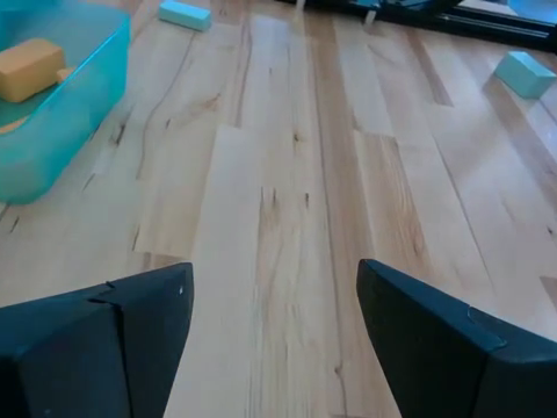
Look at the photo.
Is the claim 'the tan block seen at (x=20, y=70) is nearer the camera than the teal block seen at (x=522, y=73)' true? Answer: yes
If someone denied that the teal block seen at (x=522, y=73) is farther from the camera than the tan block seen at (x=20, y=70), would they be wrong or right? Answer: wrong
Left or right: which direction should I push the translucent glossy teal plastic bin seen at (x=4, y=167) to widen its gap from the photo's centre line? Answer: left
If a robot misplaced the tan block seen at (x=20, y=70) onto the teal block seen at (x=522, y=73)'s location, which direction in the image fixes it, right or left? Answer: left
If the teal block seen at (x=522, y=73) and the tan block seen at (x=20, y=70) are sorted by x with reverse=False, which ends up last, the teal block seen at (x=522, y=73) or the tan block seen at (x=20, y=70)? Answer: the teal block
